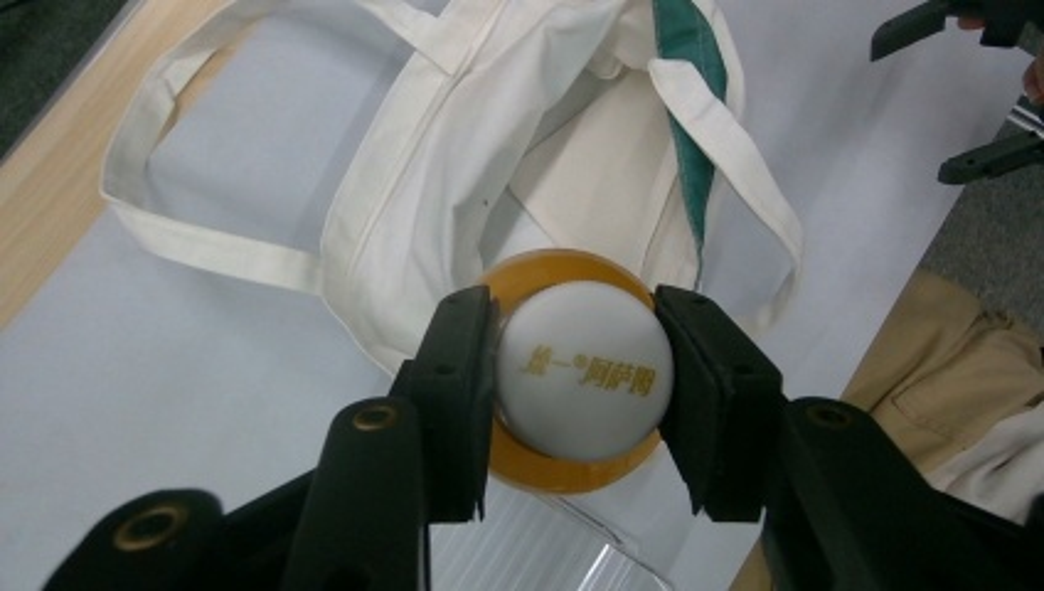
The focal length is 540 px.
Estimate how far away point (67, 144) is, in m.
0.397
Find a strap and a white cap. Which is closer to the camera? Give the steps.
Strap: pixel (705, 116), depth: about 28.6 cm
White cap: pixel (584, 363), depth: about 8.9 cm
Compare the depths: 8.9 < 28.6
Closer: white cap
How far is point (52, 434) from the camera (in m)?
0.350
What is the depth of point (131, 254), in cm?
36.7
